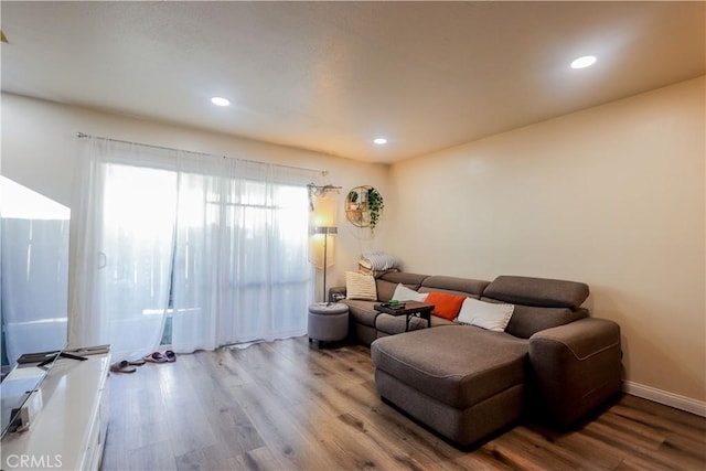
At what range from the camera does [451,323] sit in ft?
10.7

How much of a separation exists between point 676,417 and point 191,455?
3385 millimetres

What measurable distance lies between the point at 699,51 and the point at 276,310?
14.6 ft

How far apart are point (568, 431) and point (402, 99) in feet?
9.24

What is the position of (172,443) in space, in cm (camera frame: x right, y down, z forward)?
(-113, 131, 201)

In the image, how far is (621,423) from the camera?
7.52 ft

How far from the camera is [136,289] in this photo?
10.8 ft

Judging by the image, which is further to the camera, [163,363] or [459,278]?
[459,278]

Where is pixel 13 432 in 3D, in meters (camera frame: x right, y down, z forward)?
(-1.38, 0.80, 1.30)

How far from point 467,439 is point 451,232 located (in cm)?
270

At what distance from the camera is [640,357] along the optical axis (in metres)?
2.69

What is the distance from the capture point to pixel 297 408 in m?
2.45

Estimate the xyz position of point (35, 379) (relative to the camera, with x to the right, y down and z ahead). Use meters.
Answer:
(-1.51, 0.69, 1.53)

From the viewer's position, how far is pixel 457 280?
12.6 feet

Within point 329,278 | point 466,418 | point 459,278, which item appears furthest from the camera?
point 329,278

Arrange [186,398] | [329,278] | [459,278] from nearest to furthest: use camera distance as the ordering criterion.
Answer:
[186,398] < [459,278] < [329,278]

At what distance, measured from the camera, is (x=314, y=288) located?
4.50m

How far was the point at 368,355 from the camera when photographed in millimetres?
3629

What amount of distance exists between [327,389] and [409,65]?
2658mm

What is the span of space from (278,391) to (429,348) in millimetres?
1343

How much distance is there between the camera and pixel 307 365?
3.29 m

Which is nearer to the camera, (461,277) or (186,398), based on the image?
(186,398)

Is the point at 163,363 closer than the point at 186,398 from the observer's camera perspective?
No
